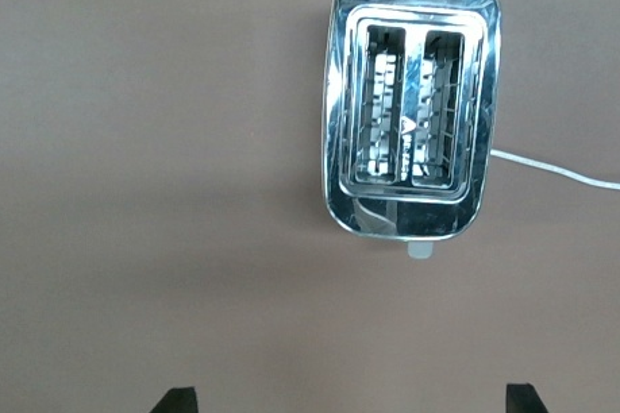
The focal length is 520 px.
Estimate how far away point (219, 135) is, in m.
0.652
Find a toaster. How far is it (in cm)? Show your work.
Position in the image: (411, 101)
Edges: (323, 94), (495, 108)
Apparent size = √((495 - 323)² + (108 - 94)²) = 173 px
Real size ≈ 15.7 cm
Distance from the camera = focal length × real size / apparent size = 520 × 15.7 / 173 = 47.2 cm
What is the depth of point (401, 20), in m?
0.455
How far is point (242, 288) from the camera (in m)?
0.693
